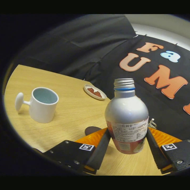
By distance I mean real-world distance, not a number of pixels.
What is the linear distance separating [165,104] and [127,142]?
734 mm

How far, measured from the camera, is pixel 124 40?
2.910ft

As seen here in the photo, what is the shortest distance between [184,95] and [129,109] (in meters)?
0.796

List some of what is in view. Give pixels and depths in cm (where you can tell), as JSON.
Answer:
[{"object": "wooden table", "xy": [73, 116], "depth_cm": 33.3}, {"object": "white cup", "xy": [43, 104]}, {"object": "silver metal bottle", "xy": [127, 113], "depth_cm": 9.2}, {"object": "small white dish", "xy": [95, 92], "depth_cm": 76.2}]

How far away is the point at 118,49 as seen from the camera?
35.91 inches

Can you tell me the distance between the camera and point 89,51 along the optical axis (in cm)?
87.2

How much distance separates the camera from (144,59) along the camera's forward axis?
72.3 cm

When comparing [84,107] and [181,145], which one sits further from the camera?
[84,107]

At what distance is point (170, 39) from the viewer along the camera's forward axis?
51.9 centimetres

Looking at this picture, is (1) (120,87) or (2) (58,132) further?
(2) (58,132)

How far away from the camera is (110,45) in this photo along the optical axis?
917 mm

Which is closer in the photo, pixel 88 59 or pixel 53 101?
pixel 53 101

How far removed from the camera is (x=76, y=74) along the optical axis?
1.017m

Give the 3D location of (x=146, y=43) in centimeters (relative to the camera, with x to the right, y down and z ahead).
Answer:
(51.7, -71.5, 71.5)

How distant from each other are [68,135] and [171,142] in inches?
9.99

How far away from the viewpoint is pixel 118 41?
0.890 metres

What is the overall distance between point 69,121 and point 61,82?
0.338m

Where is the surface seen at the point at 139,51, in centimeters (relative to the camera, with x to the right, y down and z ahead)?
(44.4, -58.6, 76.2)
